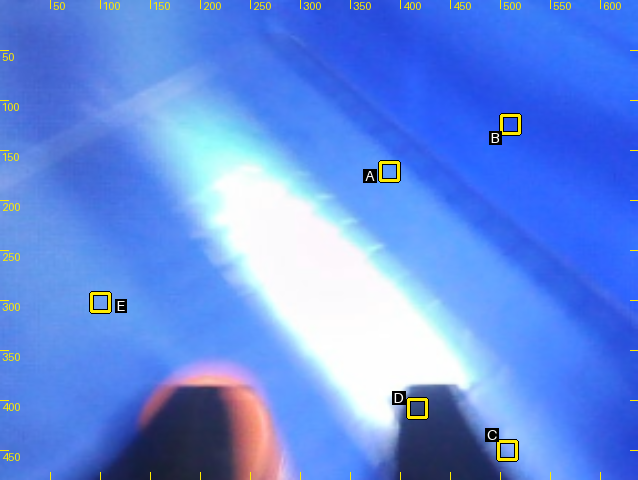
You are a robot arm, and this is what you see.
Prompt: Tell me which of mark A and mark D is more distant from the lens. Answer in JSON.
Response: {"result": "mark A"}

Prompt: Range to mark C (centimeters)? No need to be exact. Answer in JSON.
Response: {"result_cm": 31}

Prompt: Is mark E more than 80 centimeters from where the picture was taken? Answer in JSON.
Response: {"result": false}

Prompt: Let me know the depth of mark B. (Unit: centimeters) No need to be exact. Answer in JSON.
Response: {"result_cm": 33}

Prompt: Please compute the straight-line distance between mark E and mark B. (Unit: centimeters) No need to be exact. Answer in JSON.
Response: {"result_cm": 21}

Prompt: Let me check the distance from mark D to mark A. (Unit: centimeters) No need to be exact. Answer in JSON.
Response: {"result_cm": 30}

